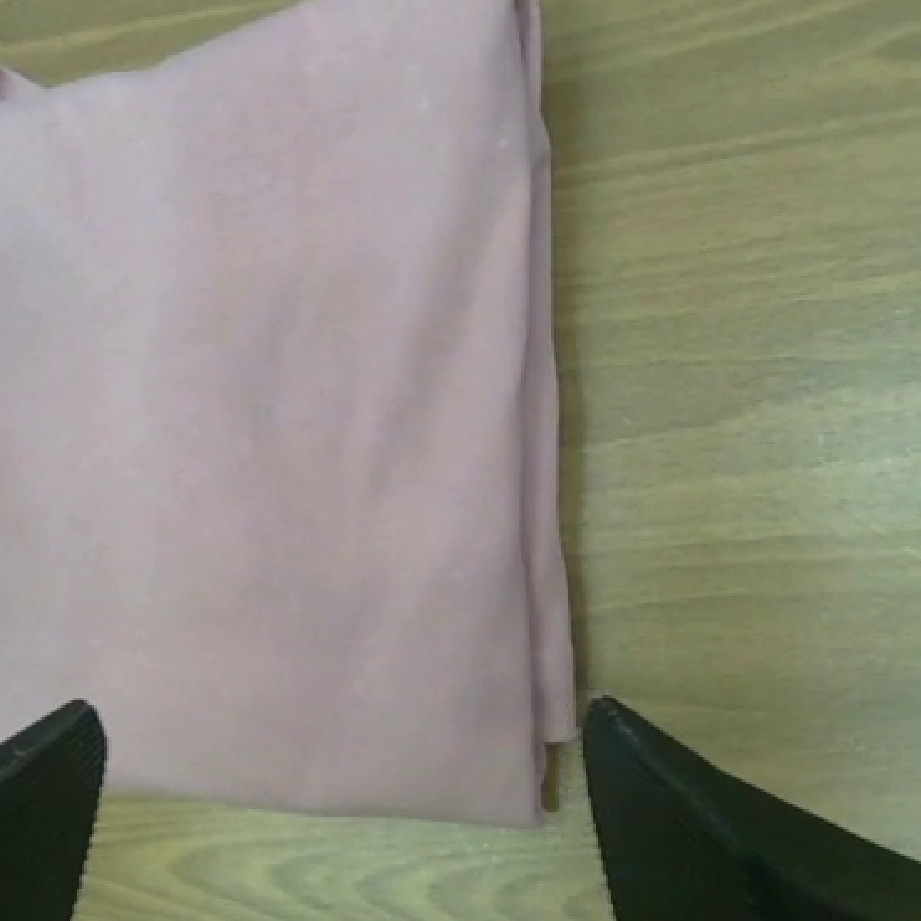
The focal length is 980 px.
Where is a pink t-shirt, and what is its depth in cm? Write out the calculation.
Pixel: (199, 415)
Endpoints: (166, 61), (201, 795)
Span in pixels = sqrt((201 - 166)^2 + (795 - 61)^2) = 735 px
True span: about 20.7 cm
Distance = focal length * true span / span in pixels = 980 * 20.7 / 735 = 27.6 cm
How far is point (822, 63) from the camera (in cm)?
23.1
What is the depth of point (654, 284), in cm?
24.8
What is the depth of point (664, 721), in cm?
25.2
